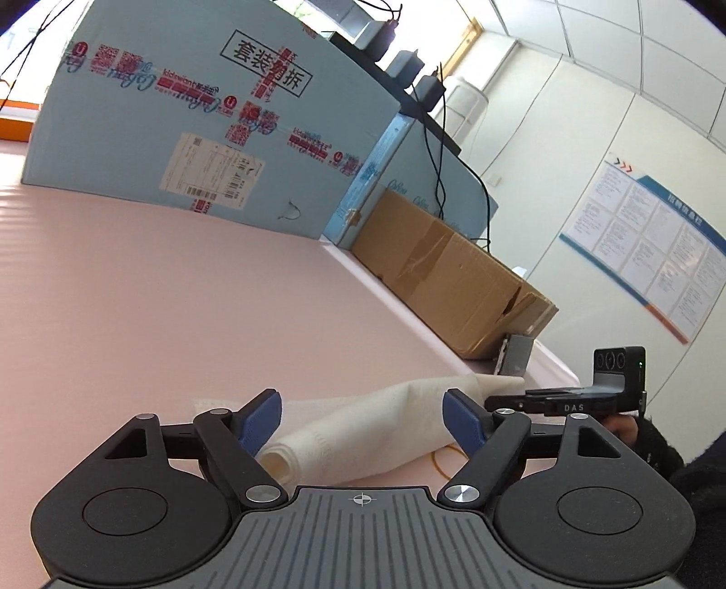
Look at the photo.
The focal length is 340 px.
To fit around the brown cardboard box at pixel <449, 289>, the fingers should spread 0.143 meters.
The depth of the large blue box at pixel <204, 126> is 0.319 meters.
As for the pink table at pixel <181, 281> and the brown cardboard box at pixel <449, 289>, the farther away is the brown cardboard box.
